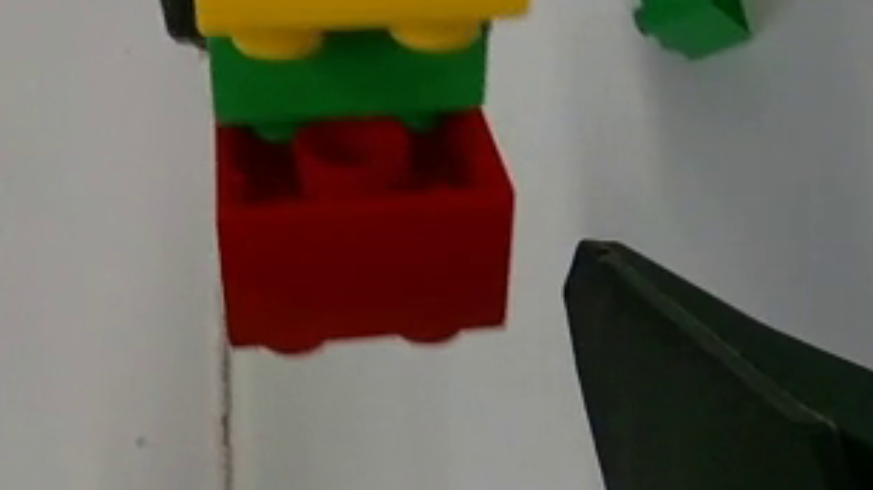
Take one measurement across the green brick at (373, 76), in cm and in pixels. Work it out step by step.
Physical size ~ 2.8 cm
Edge pixels: (214, 84), (483, 72)
Size in pixels = sqrt((483 - 214)**2 + (84 - 72)**2) = 269 px
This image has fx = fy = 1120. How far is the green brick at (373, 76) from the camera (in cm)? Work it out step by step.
Distance = focal length * physical size / size in pixels = 1120 * 2.8 / 269 = 11.7 cm
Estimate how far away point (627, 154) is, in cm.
34.8
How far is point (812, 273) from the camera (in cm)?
30.2
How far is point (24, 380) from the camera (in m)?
0.514
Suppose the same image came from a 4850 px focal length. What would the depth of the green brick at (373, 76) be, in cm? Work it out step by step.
Distance = focal length * physical size / size in pixels = 4850 * 2.8 / 269 = 50.5 cm
